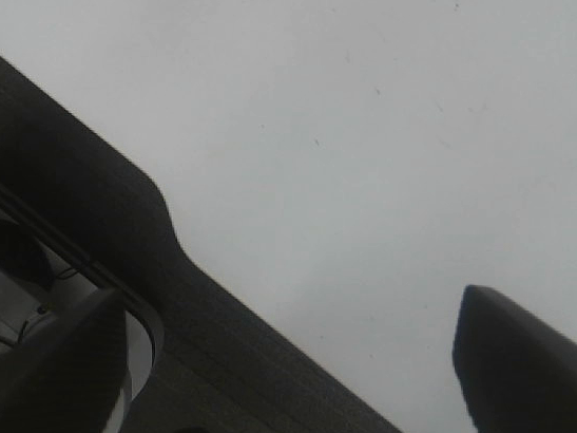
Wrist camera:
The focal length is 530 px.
At what distance from the camera does point (370, 334) appear in inches? Number only.
13.5
Answer this for the image: point (157, 401) closer to the camera than point (403, 111)? (Y/N)
N
Distance of point (352, 378) from the lens in inches? Number only.
13.5
Estimate how far from the lens point (69, 413) is. Give it in inches. Number only.
3.7
What is the direct line distance between point (157, 401) and point (385, 277) in inches? Number only.
32.3
What distance separates point (385, 277) from the camera in inches? Number only.
13.6
